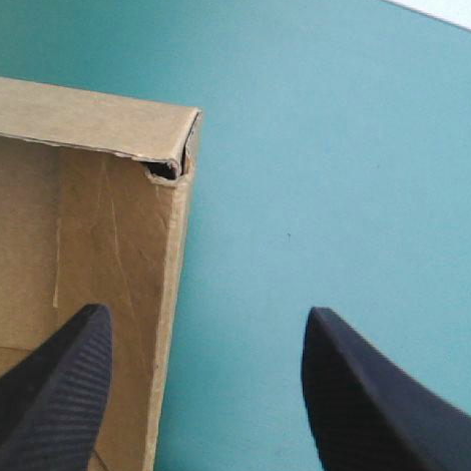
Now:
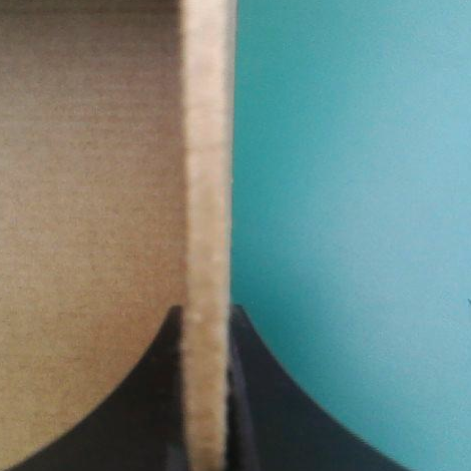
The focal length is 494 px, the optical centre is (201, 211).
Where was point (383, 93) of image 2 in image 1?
[226, 60]
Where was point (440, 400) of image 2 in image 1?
[265, 314]
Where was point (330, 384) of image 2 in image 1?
[181, 310]
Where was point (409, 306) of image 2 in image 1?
[244, 243]
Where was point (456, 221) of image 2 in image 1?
[280, 174]
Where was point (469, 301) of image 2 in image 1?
[288, 237]
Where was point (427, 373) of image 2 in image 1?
[256, 294]
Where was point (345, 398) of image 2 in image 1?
[193, 320]
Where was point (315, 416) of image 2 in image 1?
on the gripper
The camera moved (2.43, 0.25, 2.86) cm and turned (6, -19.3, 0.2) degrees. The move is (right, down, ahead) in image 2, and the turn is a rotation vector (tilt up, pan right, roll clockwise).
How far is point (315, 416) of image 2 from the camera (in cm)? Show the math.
In image 1: it moves with the camera, so can't triangulate
Estimated depth: about 7.5 cm
